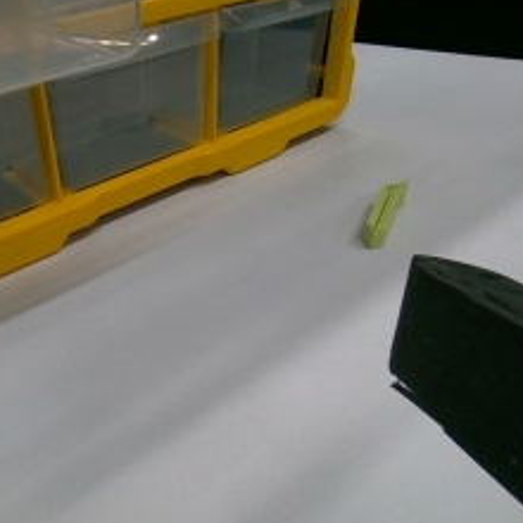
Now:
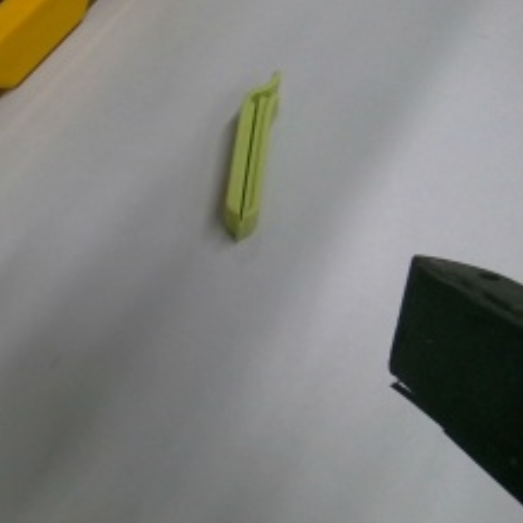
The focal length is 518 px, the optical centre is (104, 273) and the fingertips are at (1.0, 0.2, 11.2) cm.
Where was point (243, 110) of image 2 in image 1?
[381, 192]
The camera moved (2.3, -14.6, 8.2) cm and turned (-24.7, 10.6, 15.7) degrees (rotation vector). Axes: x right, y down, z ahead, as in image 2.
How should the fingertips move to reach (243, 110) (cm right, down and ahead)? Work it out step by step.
Match in image 1: (381, 192)
Lens distortion: small
With the camera's turn undone = (381, 192) rotated by (24.7, -10.6, -15.7) degrees = (243, -125)
Parallax in y = -125 − 110 = -235 px
Pixels from centre = -125 − 273 = -398 px
Depth = (focal length × move down − pixels from centre × move ahead) / parallax = (518 × (-14.6) − (-398) × 8.2) / (-235) = (-7562.8 − (-3263.6)) / (-235) = -4299.2 / (-235) = 18.3 cm
Right of the camera = (x − centre x) × depth / focal length = (243 − 104) × 18.3 / 518 = 4.9 cm
Down from the camera = (y − centre y) × depth / focal length = (110 − 273) × 18.3 / 518 = -5.8 cm
Offset = (right, down, depth) − fingertips = (4.9, -5.8, 18.3) − (1.0, 0.2, 11.2) = (3.9, -6.0, 7.1) cm
Between the fingers? no
